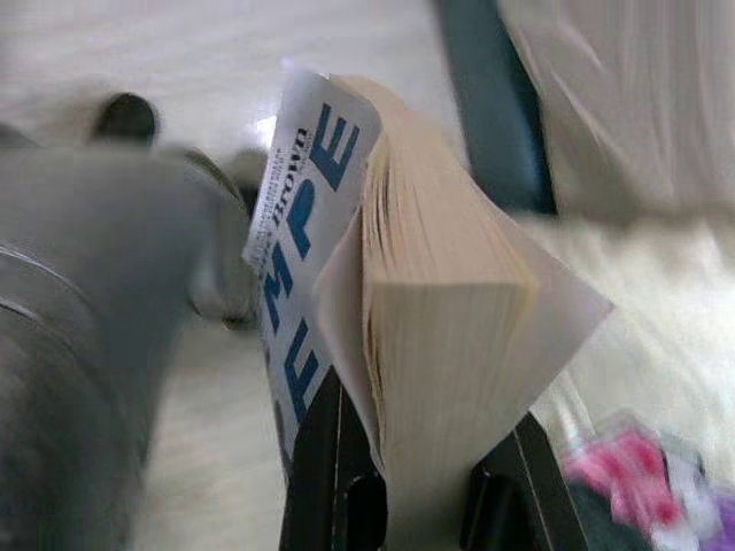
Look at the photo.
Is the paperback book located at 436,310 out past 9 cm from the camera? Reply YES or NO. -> NO
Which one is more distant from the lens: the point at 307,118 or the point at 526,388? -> point at 307,118
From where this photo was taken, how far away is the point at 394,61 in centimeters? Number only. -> 58.7
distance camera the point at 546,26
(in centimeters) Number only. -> 38.0
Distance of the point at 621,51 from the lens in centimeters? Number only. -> 31.5
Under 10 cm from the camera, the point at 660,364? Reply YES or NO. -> NO
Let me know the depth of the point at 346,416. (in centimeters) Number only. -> 7.0
